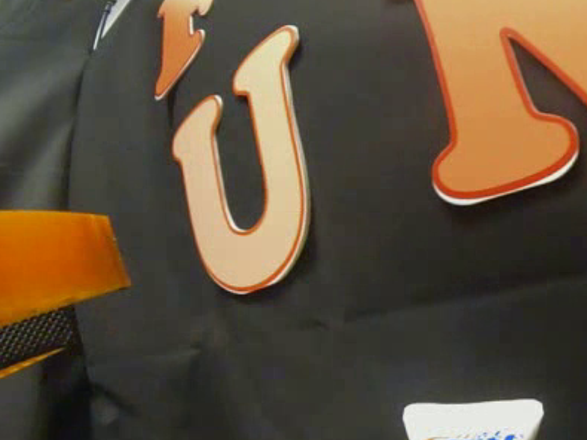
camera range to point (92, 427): 28.1 in
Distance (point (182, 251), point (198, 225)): 2.4 in
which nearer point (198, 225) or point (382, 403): point (382, 403)
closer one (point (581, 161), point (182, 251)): point (581, 161)
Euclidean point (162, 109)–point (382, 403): 23.6 in
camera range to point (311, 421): 19.1 in
